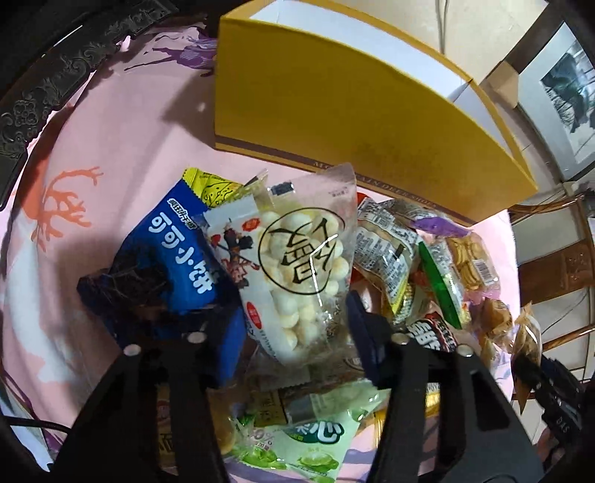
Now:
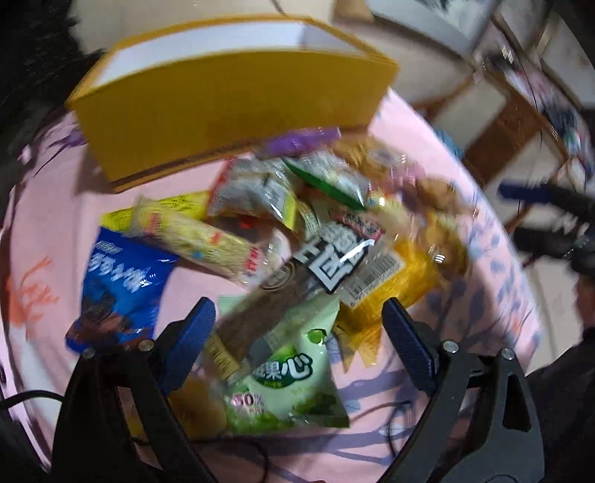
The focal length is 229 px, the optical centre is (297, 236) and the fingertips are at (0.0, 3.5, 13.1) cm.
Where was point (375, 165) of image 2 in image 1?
[475, 275]
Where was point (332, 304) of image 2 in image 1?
[382, 394]
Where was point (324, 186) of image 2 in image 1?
[439, 284]
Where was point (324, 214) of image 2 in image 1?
[418, 304]
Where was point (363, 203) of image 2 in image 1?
[461, 320]
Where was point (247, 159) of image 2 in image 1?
[383, 212]
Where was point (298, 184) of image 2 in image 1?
[414, 264]
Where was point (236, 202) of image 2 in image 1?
[359, 258]
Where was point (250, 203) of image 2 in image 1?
[371, 266]
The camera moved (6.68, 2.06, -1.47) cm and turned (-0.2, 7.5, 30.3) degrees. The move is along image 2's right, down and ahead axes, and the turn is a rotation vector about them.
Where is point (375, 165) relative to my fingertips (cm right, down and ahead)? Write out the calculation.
In image 1: (475, 275)
Lens distortion: too large to triangulate
Depth: about 20.0 cm
Right of the camera: about 7.4 cm
Down from the camera: about -6.8 cm
From the fingertips = (right, down, depth) - fingertips = (7.4, -6.8, 20.0) - (0.0, 3.5, 13.1) = (7.4, -10.3, 6.9) cm
Would the fingertips close on that exact spot? no
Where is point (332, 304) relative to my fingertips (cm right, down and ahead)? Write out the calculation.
In image 1: (382, 394)
Lens distortion: too large to triangulate
Depth: about 14.6 cm
Right of the camera: about 2.4 cm
Down from the camera: about 4.5 cm
From the fingertips = (right, down, depth) - fingertips = (2.4, 4.5, 14.6) - (0.0, 3.5, 13.1) = (2.4, 1.0, 1.5) cm
Would the fingertips close on that exact spot? maybe
